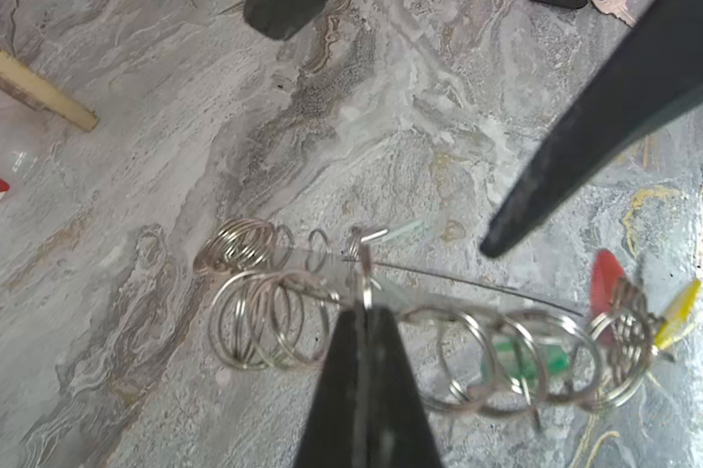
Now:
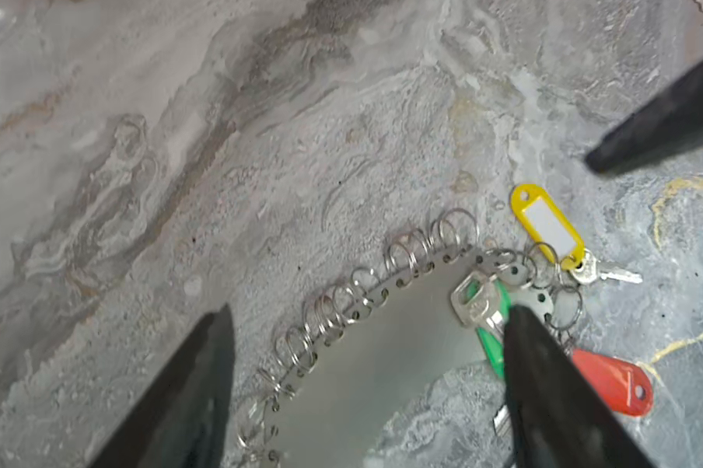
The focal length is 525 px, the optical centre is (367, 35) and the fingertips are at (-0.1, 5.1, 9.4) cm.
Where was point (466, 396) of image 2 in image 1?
[484, 430]
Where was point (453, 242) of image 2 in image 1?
[448, 288]
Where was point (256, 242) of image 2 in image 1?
[274, 323]
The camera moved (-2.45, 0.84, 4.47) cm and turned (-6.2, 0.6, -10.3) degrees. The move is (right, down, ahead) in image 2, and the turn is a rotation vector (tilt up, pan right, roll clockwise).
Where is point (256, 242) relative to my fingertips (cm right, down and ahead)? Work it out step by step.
Match in image 1: (274, 323)
Lens distortion: small, but non-square pixels can throw off triangulation
Depth by eye ~ 30.8 cm
Right of the camera ~ -6.6 cm
Down from the camera ~ 11.4 cm
Offset = (right, down, depth) - fingertips = (-6.6, 11.4, 30.8) - (-0.1, 5.1, 9.4) = (-6.5, 6.3, 21.4) cm
Between the fingers? no
